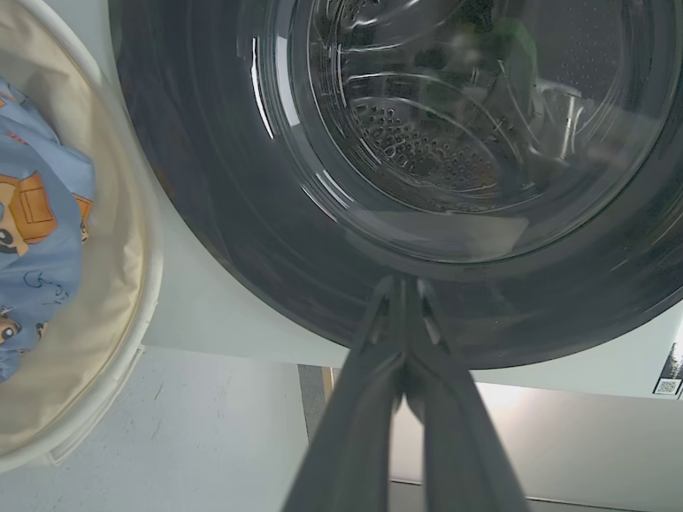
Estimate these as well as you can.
Question: Would you say the point at (143,27) sits under 45 cm away from the camera?
Answer: Yes.

Question: What's the distance from my viewpoint to the point at (136,96)? Answer in a sentence.
Answer: The point at (136,96) sits 26.7 cm from the camera.

Question: What's the straight distance from the point at (56,347) over to the point at (51,100)? Answer in a sentence.
Answer: The distance of the point at (56,347) from the point at (51,100) is about 13.9 cm.

